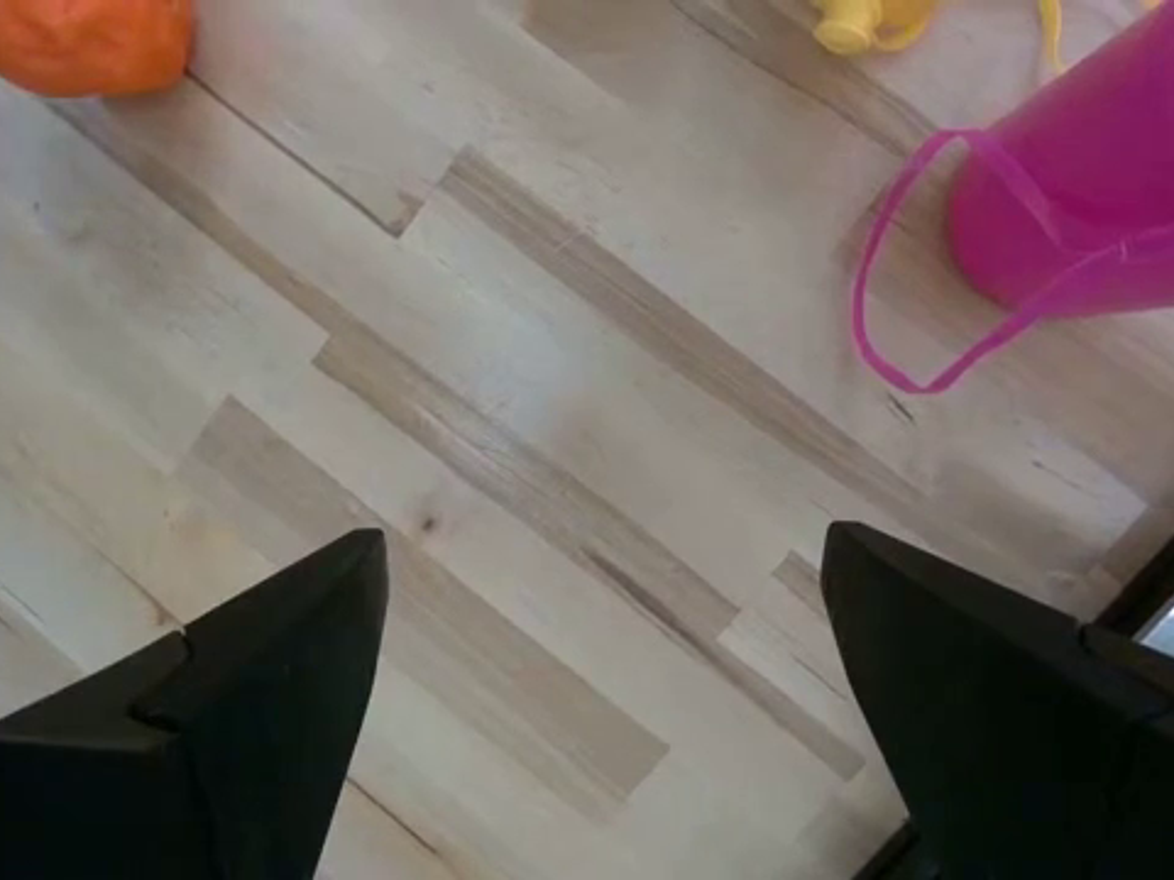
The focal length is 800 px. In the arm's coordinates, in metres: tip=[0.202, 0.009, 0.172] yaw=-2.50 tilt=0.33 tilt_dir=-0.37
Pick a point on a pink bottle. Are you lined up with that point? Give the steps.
Pink bottle: at (1165, 169)
Going straight down, the gripper lands at: (673, 447)
Error right in the image ≈ 0.099 m
Error up in the image ≈ 0.067 m
Image right, in the arm's axes = (cos(yaw), sin(yaw)) = (cos(-2.50), sin(-2.50)) = (-0.801, -0.598)
Image up, in the arm's axes = (-sin(yaw), cos(yaw)) = (0.598, -0.801)
Move = error right * image right + error up * image up = 0.099 * (-0.801, -0.598) + 0.067 * (0.598, -0.801) = (-0.039, -0.113) m
New position = tip + move = (0.202, 0.009) + (-0.039, -0.113) = (0.163, -0.104) m
Length of the move = sqrt((-0.039)^2 + (-0.113)^2) = 0.120 m
Lined up (within 0.02 m)? 0.120 >= 0.02, so no
